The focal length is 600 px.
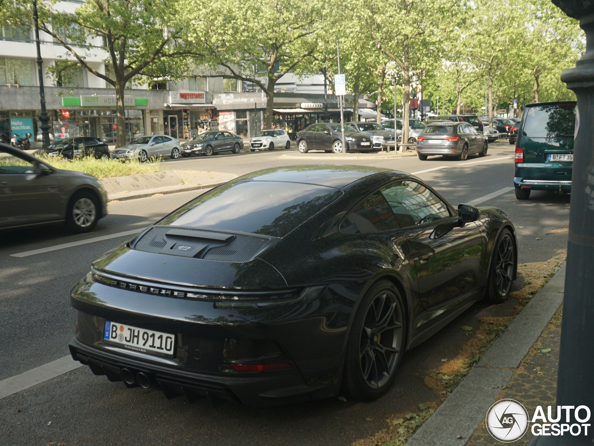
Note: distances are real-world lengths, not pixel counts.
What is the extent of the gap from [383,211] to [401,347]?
0.90 meters

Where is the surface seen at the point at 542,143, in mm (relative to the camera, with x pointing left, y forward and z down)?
(-4693, 11422, -1524)

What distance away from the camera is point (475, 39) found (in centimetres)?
4366

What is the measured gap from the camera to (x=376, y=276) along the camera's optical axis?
3.45 meters

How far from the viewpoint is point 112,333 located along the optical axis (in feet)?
10.6

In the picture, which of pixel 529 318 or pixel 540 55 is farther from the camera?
pixel 540 55

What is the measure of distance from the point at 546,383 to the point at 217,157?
108 feet

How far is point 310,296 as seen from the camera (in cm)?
310

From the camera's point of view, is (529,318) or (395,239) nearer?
(395,239)

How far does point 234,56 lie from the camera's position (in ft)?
133

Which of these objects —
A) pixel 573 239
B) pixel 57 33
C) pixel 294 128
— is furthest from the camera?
pixel 294 128

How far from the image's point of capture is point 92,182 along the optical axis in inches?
384

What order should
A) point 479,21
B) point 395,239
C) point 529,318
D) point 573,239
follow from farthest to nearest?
point 479,21, point 529,318, point 395,239, point 573,239

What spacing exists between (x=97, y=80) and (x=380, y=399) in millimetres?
52071

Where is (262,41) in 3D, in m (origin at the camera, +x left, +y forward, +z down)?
(2.41, 41.59, -12.60)

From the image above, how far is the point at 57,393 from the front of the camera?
376cm

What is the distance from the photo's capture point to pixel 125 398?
3.65m

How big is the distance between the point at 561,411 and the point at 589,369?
21 centimetres

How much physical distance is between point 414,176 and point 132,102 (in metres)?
51.0

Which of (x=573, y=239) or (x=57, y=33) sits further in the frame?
(x=57, y=33)

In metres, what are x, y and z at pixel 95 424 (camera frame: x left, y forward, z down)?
(1.12, 3.32, 1.12)

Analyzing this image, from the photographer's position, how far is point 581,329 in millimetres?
2182

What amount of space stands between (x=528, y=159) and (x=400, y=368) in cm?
878
